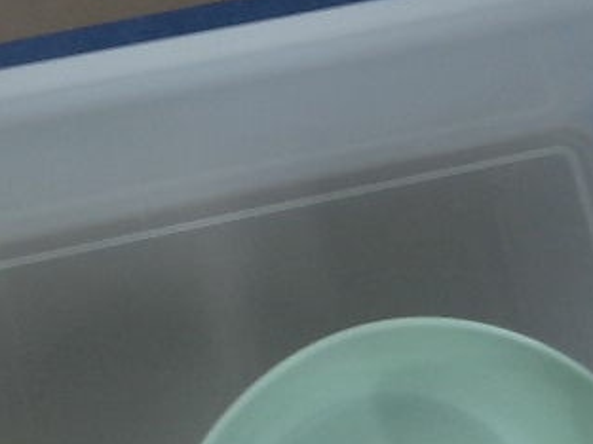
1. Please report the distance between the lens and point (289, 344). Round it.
It's about 24 centimetres away.
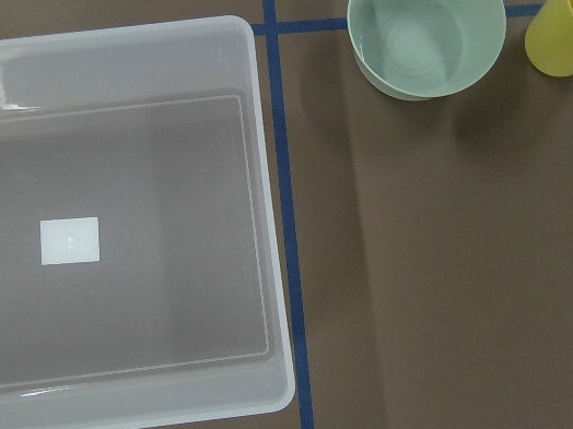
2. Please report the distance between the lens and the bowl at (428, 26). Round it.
It's about 43 centimetres away.
